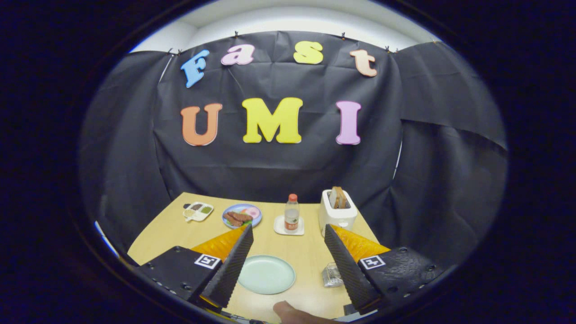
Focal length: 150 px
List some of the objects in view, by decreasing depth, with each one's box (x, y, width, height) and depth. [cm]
1. colorful foam letter: [336, 101, 25, 44]; 79.8 cm
2. colorful foam letter: [242, 97, 61, 47]; 78.0 cm
3. colorful foam letter: [181, 103, 41, 43]; 73.2 cm
4. bread slice: [337, 187, 10, 22]; 54.9 cm
5. clear plastic bottle: [284, 194, 15, 39]; 52.5 cm
6. white toaster: [319, 189, 39, 48]; 47.2 cm

